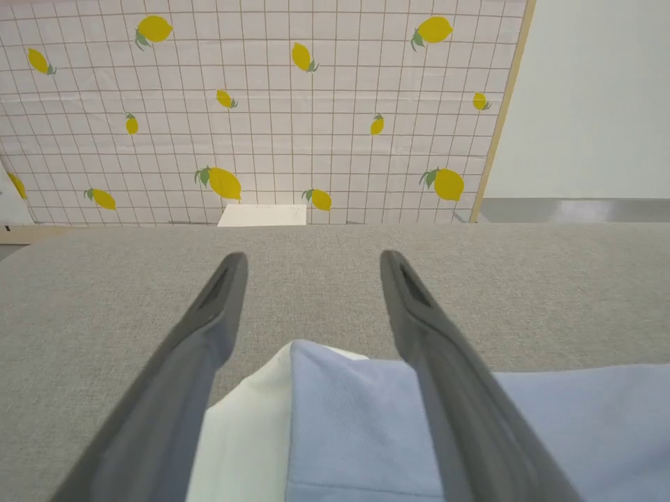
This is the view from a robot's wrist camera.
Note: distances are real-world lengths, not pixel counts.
The straight-line distance between the point at (189, 164) and the point at (652, 111) is 133 centimetres.
The straight-line distance between the point at (98, 359) and the point at (382, 214) is 81 centimetres.
The straight-line distance between the point at (3, 156) and the point at (16, 368) is 90 centimetres.
Looking through the camera, the point at (98, 359) is about 22 centimetres away.
Checking the point at (189, 164) against the point at (652, 111), the one with less depth is the point at (189, 164).
